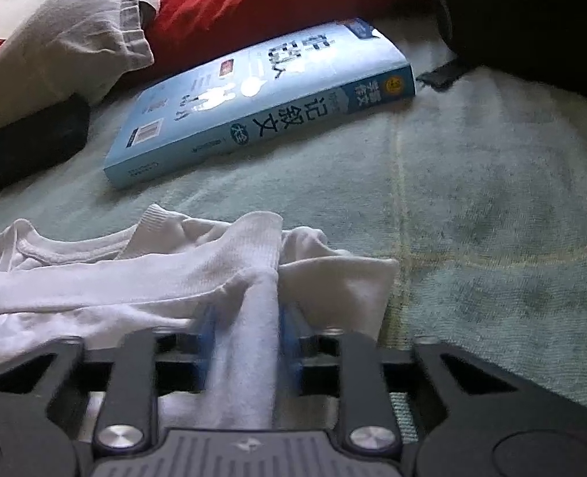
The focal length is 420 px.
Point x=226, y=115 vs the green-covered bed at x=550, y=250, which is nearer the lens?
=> The green-covered bed at x=550, y=250 is closer.
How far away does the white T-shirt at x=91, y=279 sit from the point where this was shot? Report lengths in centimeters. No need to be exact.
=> I'd say 20 centimeters.
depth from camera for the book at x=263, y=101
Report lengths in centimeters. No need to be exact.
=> Depth: 32 centimeters.
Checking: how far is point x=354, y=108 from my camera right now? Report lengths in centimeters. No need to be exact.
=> About 31 centimeters.
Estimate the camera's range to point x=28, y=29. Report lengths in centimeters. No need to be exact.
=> Roughly 51 centimeters from the viewpoint.
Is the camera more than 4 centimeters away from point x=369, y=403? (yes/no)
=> yes
